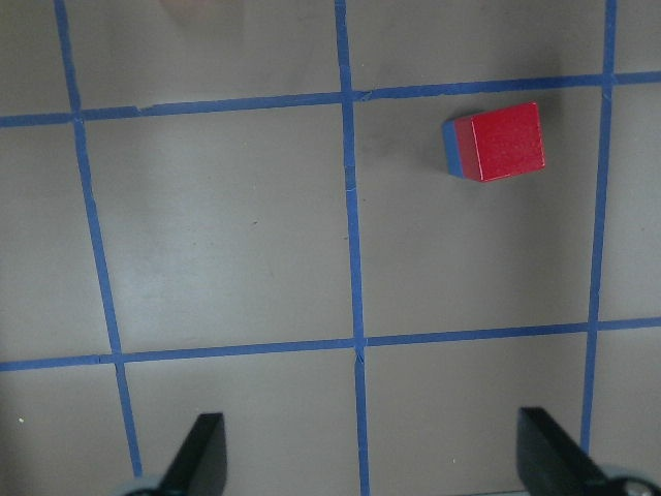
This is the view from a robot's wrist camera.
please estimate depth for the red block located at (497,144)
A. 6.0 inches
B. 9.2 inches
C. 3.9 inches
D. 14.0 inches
D.
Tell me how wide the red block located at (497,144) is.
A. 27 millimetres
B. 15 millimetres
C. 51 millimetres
C.
